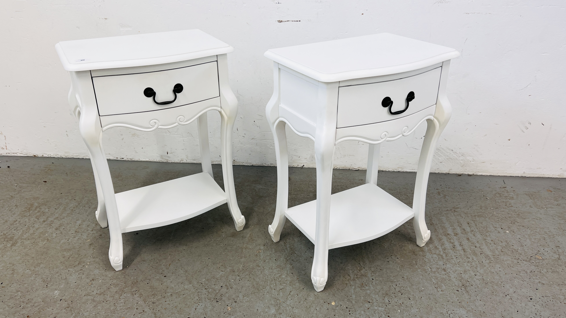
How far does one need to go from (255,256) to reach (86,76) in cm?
102

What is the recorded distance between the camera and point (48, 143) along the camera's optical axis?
2.62 metres

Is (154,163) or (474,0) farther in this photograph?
(154,163)

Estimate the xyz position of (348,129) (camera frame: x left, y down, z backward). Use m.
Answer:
(-0.22, -0.10, -1.29)

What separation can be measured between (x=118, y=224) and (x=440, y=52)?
1443 millimetres

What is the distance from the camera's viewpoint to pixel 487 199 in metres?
2.20

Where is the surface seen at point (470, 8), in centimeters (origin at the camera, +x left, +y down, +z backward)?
(-99, -80, -203)

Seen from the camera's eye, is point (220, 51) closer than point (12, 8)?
Yes

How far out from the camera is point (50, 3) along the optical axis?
2201 millimetres

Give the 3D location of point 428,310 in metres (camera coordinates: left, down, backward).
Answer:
(-0.56, 0.59, -1.49)

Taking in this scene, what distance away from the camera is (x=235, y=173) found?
8.11 ft

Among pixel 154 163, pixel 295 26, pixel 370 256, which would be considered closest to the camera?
pixel 370 256

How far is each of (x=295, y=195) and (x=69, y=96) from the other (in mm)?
1251

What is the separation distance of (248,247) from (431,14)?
1.55 m

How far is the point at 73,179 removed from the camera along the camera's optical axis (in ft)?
7.78

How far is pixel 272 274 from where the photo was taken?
65.4 inches

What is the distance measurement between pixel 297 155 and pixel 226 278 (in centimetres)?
107

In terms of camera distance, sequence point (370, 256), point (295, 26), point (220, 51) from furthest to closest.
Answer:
point (295, 26), point (370, 256), point (220, 51)

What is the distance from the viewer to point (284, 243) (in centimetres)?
185

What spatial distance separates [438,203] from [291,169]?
920mm

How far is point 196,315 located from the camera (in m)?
1.47

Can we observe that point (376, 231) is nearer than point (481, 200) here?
Yes

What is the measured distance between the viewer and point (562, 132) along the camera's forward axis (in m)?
2.31
